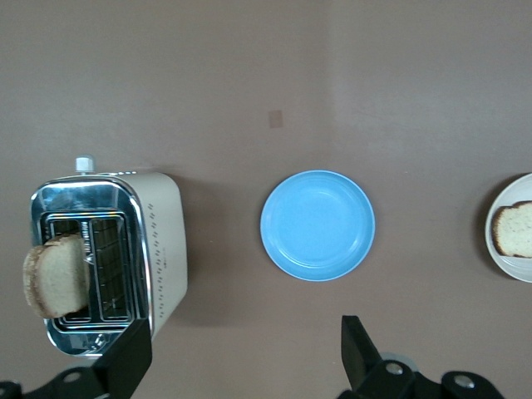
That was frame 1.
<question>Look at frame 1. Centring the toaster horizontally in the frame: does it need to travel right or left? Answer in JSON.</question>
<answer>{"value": "right"}</answer>
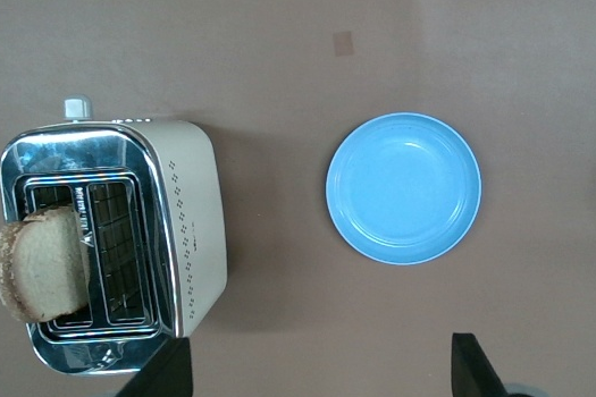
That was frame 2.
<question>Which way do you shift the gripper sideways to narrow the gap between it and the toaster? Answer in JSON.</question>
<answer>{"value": "left"}</answer>
